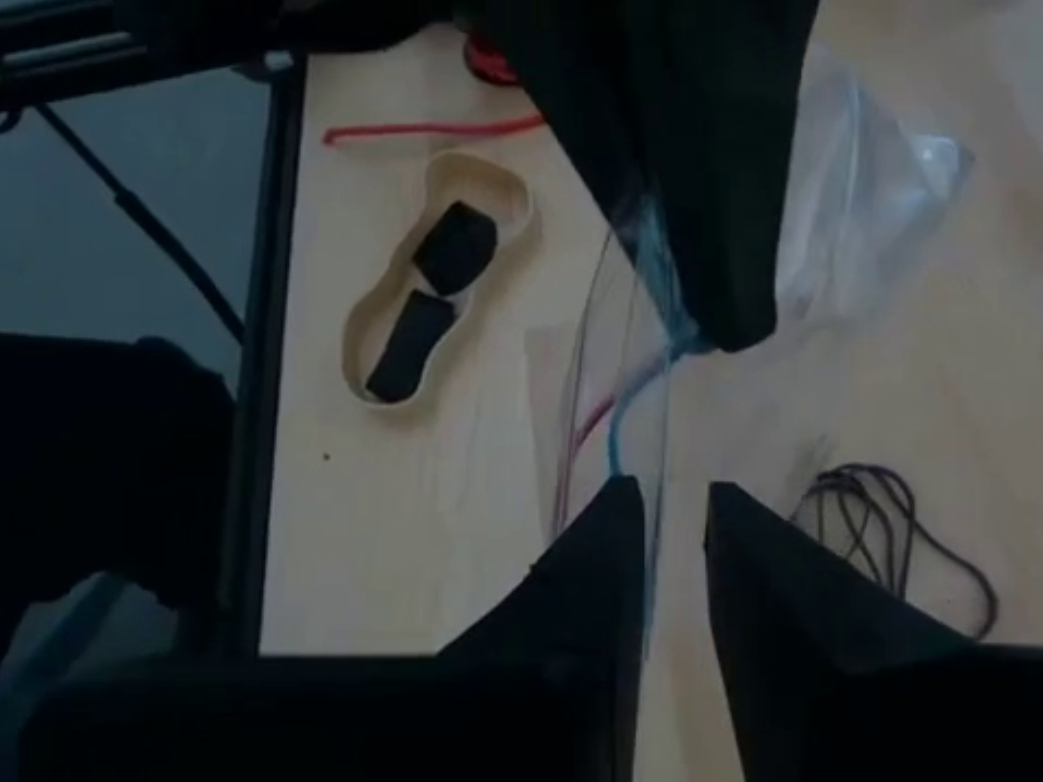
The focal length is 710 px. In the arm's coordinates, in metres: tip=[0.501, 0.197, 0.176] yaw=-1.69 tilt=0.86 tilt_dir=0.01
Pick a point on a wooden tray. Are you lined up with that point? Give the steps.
Wooden tray: pixel (430, 292)
Spot straight below the gripper: (697, 664)
Gap right in the image ≈ -0.114 m
Gap up in the image ≈ 0.164 m
Image right, in the arm's axes = (cos(yaw), sin(yaw)) = (cos(-1.69), sin(-1.69)) = (-0.119, -0.993)
Image up, in the arm's axes = (-sin(yaw), cos(yaw)) = (0.993, -0.119)
Move = gap right × image right + gap up × image up = -0.114 × (-0.119, -0.993) + 0.164 × (0.993, -0.119) = (0.176, 0.094) m
Target = tip + move = (0.501, 0.197) + (0.176, 0.094) = (0.677, 0.291) m
Distance to move = √(0.176² + 0.094²) = 0.200 m
Lined up (within 0.02 m)? 0.200 ≥ 0.02, so no
